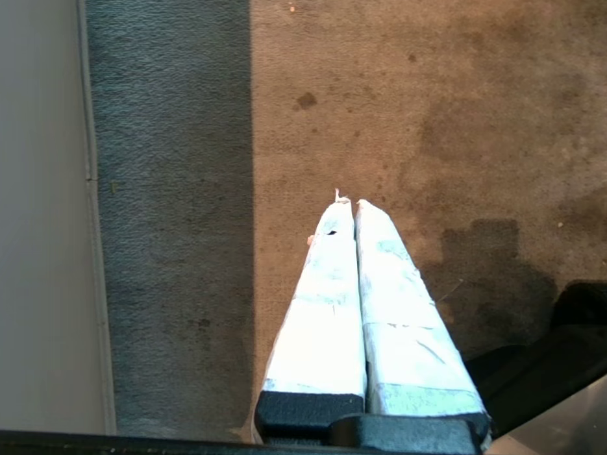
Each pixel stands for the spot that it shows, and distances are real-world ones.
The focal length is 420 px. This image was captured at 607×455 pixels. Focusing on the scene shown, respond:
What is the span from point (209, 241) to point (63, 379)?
26.2 cm

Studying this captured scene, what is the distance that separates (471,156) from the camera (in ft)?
1.761

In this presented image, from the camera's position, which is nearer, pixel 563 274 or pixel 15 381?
pixel 15 381

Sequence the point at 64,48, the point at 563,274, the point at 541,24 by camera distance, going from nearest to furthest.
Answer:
1. the point at 64,48
2. the point at 541,24
3. the point at 563,274

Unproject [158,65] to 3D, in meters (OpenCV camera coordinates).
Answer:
(-0.184, -0.205, 0.542)

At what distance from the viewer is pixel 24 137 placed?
0.301 meters

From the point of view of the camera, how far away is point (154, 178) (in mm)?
566

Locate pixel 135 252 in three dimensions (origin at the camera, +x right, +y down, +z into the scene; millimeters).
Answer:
(-231, 36, 585)

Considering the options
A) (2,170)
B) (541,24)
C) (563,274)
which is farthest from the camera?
(563,274)

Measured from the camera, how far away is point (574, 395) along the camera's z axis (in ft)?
1.083

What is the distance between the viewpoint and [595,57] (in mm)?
507

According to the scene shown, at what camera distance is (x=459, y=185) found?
54.4 centimetres

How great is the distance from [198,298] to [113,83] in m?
0.304

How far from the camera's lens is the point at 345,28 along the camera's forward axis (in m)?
0.522

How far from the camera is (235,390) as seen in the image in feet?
2.006

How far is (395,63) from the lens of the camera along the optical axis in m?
0.524

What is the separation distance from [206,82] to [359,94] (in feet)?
0.644

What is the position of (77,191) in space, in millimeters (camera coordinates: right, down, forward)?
(-199, -32, 375)

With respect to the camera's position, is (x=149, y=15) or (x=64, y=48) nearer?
(x=64, y=48)

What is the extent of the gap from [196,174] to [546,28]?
47.4 centimetres

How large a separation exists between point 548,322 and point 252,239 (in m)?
0.422

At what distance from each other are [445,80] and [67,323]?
1.607 feet

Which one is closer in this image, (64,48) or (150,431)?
(64,48)
